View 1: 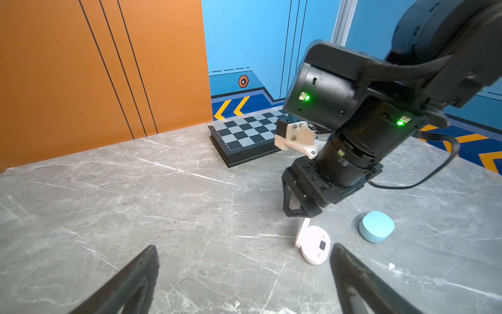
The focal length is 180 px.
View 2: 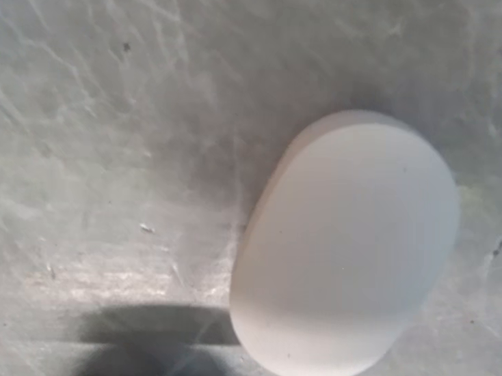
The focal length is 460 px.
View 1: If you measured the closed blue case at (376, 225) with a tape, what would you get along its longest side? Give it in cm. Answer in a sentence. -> In the real world, the longest dimension of the closed blue case at (376, 225) is about 6 cm.
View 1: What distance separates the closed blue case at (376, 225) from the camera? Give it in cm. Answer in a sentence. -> The closed blue case at (376, 225) appears at a camera distance of 30 cm.
